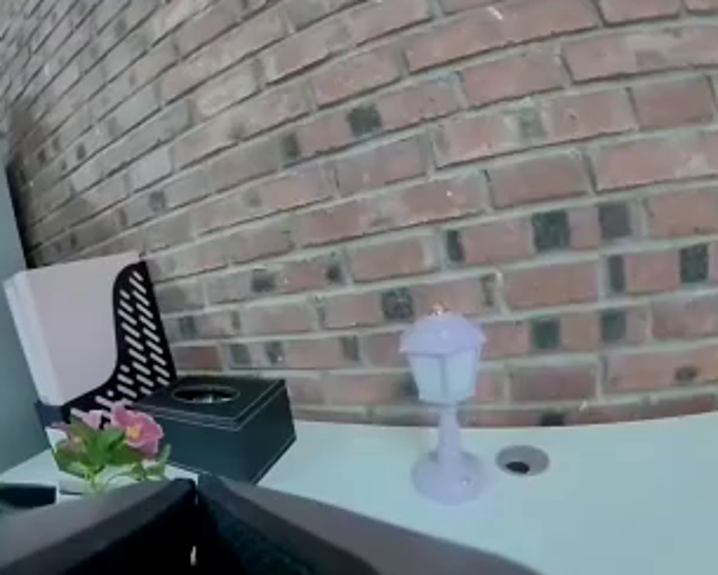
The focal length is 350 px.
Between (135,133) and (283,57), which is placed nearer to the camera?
(283,57)

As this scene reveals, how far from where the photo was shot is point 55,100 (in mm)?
544

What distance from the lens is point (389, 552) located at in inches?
2.71

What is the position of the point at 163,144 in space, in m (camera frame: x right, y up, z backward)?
(-0.309, 0.251, -0.513)

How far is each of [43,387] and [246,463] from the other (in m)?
0.328

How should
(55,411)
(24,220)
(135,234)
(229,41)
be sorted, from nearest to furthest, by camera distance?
(55,411)
(229,41)
(135,234)
(24,220)

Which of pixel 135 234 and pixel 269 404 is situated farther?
pixel 135 234

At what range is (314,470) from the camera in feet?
1.376

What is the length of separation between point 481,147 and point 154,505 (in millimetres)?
458

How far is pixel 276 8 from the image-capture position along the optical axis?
429 millimetres

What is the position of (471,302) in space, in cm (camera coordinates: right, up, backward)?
(13.9, -1.8, -46.4)

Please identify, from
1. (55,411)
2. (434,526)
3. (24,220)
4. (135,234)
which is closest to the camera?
(434,526)

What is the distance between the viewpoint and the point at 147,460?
27.4 centimetres

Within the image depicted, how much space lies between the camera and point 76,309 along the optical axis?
40.3 centimetres

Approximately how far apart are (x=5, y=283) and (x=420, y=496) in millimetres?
613

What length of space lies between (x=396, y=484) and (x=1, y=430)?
79.7cm

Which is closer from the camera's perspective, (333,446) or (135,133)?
(333,446)

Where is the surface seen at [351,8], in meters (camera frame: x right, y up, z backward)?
(0.020, 0.356, -0.414)

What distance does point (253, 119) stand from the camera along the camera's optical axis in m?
0.472

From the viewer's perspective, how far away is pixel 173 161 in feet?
1.691

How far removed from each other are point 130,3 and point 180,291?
559mm

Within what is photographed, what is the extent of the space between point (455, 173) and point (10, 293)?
0.622 meters

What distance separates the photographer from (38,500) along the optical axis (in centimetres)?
19.3
